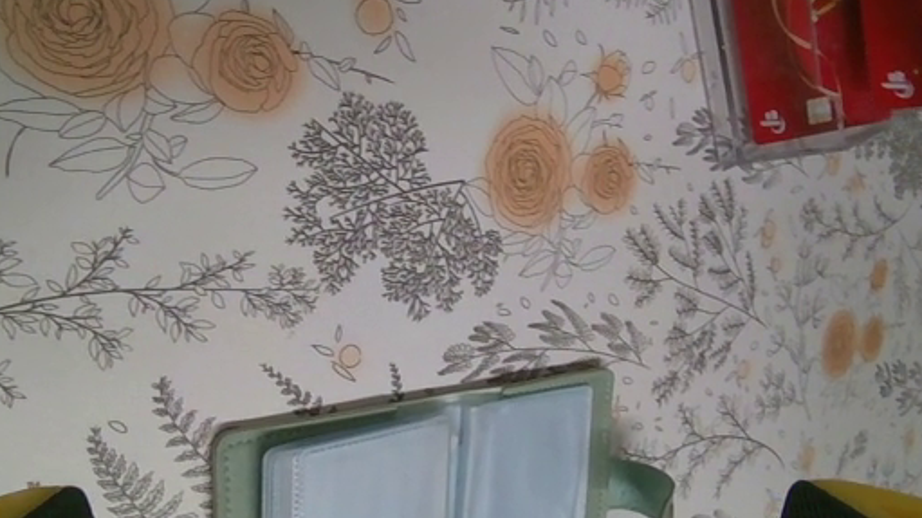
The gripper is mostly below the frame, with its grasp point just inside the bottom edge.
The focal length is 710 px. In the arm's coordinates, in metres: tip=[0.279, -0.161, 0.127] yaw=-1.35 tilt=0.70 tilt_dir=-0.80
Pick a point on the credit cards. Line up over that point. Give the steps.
Credit cards: at (841, 6)
Going straight down, the gripper lands at: (182, 356)
Error right in the picture ≈ 0.251 m
Error up in the picture ≈ 0.112 m
Picture right, in the arm's axes = (cos(yaw), sin(yaw)) = (cos(-1.35), sin(-1.35)) = (0.219, -0.976)
Picture up, in the arm's axes = (-sin(yaw), cos(yaw)) = (0.976, 0.219)
Move = error right × picture right + error up × picture up = 0.251 × (0.219, -0.976) + 0.112 × (0.976, 0.219) = (0.164, -0.220) m
Goal = tip + move = (0.279, -0.161) + (0.164, -0.220) = (0.443, -0.381) m
Length of the move = √(0.164² + (-0.220)²) = 0.274 m
Lined up already (within 0.02 m)? 0.274 ≥ 0.02, so no
